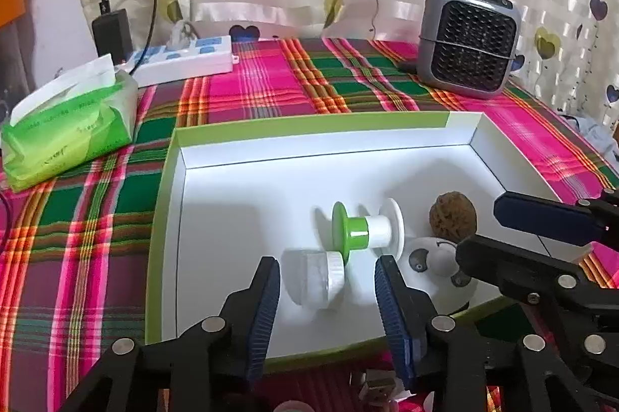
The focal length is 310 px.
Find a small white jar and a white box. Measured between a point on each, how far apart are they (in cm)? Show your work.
Small white jar: at (314, 279), depth ≈ 12.7 cm
White box: at (326, 145), depth ≈ 21.9 cm
Difference in the image plane ≈ 6.8 cm
Depth difference = 21.9 − 12.7 = 9.2 cm
Total distance = √(difference in the image plane² + depth difference²) = √(6.8² + 9.2²) = 11.4 cm
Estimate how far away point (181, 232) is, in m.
0.166
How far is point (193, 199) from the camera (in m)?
0.184
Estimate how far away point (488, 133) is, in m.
0.230
